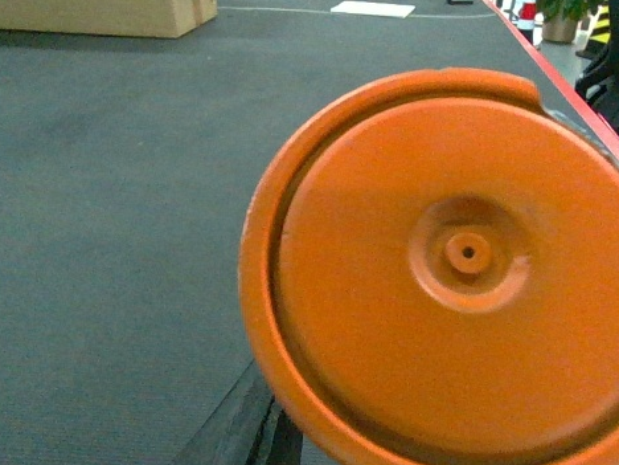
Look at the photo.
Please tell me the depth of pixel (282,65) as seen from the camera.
That's 101.1 centimeters.
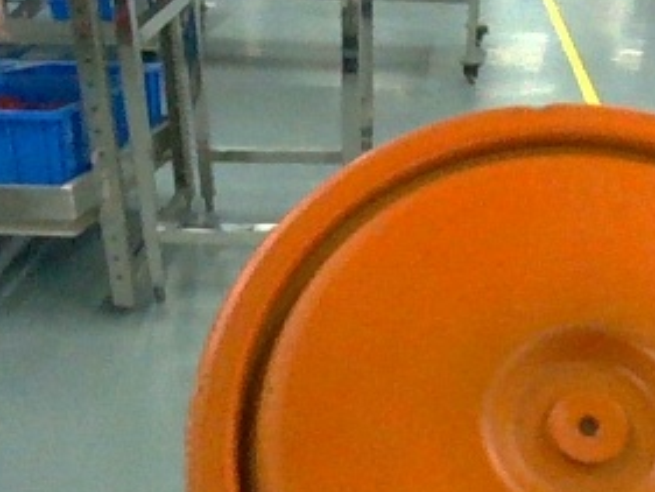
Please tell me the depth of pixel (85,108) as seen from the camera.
That's 195.6 centimeters.
